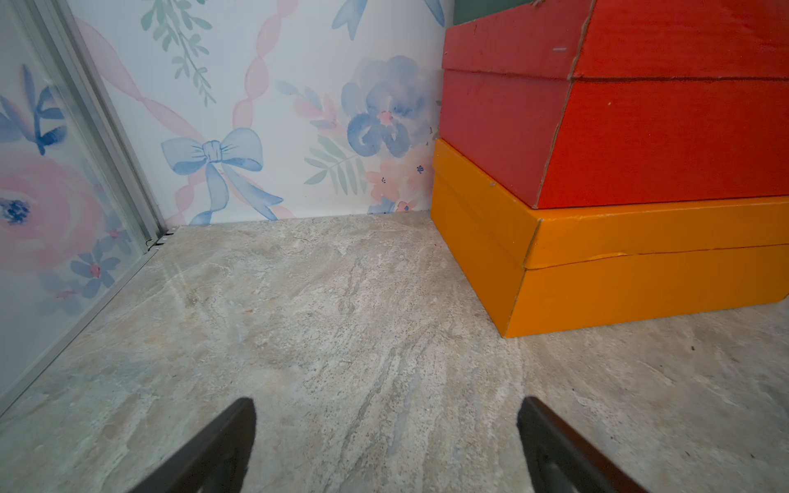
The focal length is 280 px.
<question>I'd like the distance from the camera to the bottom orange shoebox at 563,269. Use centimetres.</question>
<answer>21.8</answer>
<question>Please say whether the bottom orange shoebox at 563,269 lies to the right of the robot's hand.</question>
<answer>yes</answer>
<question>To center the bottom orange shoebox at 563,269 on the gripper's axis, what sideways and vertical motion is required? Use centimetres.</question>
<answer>13.7 right and 2.3 down</answer>
